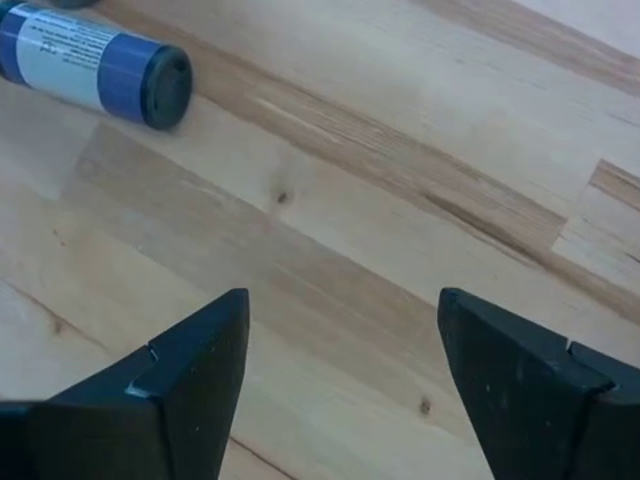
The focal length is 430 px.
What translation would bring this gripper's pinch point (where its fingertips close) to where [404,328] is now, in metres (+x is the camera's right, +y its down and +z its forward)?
(0.027, 0.019, 0.076)

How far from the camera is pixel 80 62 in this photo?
0.546 feet

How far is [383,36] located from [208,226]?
11.3 cm

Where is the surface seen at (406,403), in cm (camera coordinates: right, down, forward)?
(3.6, 6.9, 18.4)

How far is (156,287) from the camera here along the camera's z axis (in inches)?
7.67

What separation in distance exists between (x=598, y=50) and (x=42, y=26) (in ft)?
0.745

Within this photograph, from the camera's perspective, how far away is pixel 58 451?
37mm

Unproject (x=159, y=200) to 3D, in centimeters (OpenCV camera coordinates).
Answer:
(-7.3, -1.8, 19.6)

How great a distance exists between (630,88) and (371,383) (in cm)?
16.4

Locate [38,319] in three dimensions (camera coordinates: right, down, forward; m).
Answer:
(-0.132, 0.037, 0.199)

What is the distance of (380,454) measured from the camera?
18.4 cm

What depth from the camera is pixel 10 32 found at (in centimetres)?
17.0

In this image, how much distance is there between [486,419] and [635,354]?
0.410ft

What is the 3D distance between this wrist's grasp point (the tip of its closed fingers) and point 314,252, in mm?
82

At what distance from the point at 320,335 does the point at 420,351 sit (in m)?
0.043

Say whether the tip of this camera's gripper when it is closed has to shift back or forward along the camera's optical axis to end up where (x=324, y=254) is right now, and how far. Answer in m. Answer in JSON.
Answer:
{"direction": "forward", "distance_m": 0.079}

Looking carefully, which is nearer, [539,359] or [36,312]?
[539,359]

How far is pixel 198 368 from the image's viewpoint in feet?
0.227

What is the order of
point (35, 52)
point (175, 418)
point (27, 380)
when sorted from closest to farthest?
point (175, 418) < point (35, 52) < point (27, 380)

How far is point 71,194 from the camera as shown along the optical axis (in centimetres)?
20.0

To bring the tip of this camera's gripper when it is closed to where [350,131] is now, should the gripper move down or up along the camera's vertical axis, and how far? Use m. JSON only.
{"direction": "up", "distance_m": 0.066}

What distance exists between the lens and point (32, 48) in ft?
0.553

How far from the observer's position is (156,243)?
195 millimetres

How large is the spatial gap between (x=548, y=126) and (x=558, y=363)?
143 mm

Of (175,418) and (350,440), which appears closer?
(175,418)

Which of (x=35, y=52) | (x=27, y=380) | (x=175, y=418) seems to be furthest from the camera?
(x=27, y=380)

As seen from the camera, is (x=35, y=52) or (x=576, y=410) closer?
(x=576, y=410)
